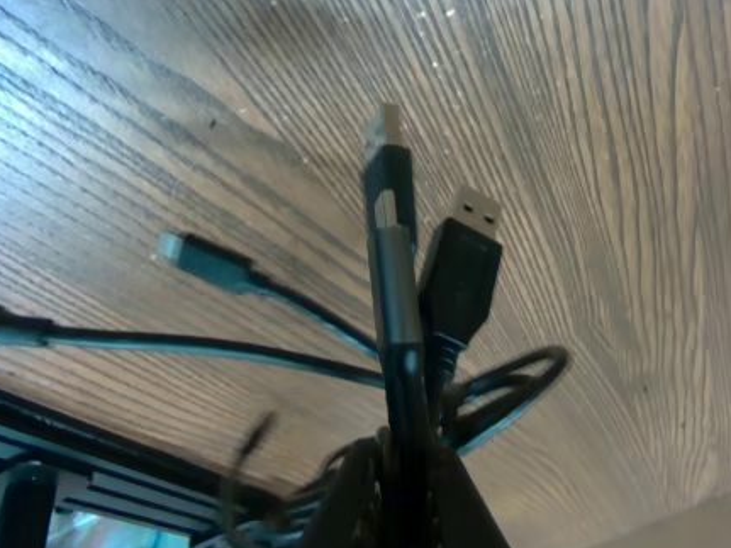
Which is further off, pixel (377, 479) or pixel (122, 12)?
Pixel (122, 12).
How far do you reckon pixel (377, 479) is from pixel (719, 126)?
26.5 centimetres.
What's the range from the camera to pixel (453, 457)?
8.4 centimetres.
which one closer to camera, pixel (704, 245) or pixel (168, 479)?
Pixel (704, 245).
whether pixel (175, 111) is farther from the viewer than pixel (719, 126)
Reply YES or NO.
NO.
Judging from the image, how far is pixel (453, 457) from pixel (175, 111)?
17.1 centimetres.
